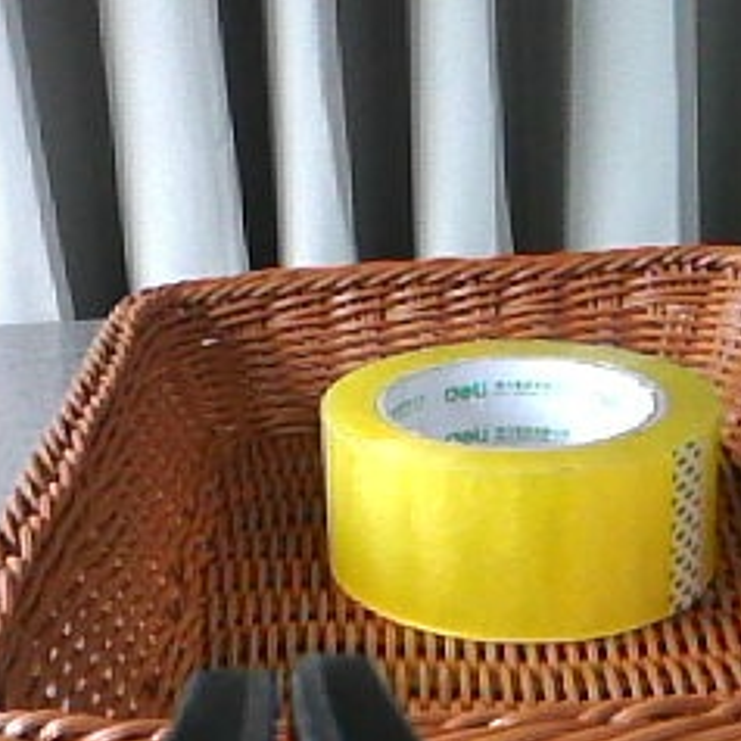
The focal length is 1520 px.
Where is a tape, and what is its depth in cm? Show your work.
Location: (521, 490)
Opposite edges: (328, 491), (714, 491)
Apparent size = 714 - 328 = 386 px
True size ≈ 10.4 cm
Depth = focal length * true size / apparent size = 1520 * 10.4 / 386 = 41.0 cm
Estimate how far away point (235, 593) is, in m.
0.44
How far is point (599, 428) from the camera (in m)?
0.44
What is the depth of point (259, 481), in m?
0.52
